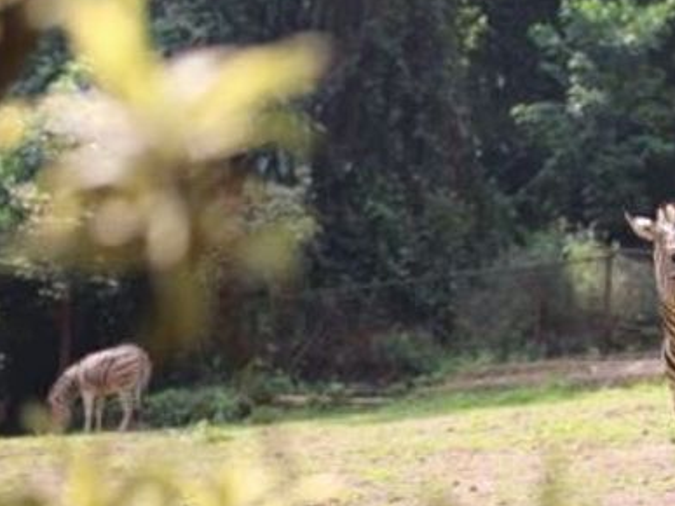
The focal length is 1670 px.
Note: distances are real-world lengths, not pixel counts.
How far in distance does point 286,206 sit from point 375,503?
12.0 metres

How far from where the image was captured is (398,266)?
2497 cm

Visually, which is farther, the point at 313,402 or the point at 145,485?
the point at 313,402

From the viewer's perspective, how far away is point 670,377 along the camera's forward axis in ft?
30.4

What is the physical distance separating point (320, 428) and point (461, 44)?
1444 centimetres

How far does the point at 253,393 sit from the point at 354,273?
5.65 m

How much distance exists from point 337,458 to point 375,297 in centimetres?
1218

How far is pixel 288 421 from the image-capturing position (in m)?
16.8

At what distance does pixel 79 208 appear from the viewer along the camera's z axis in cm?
112

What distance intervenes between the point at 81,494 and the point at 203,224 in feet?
0.81

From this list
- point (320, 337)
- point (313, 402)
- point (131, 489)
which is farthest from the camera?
point (320, 337)

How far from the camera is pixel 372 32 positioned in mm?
26077

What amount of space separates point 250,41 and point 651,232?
17503 mm

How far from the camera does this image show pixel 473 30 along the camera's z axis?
30.1 meters

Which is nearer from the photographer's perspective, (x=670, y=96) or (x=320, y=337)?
(x=320, y=337)

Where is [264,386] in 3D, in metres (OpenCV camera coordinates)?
(-0.86, 1.59, 20.20)

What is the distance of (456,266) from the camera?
25.4m

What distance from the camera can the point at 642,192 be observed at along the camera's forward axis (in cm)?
2802

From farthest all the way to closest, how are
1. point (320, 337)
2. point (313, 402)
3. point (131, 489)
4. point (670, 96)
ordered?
point (670, 96)
point (320, 337)
point (313, 402)
point (131, 489)

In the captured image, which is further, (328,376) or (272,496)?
(328,376)

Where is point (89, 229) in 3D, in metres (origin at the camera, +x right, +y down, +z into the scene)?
(-0.15, -0.01, 1.08)

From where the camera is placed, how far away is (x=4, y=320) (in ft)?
75.3

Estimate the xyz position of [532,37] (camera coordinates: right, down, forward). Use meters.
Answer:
(3.38, -3.73, 29.11)
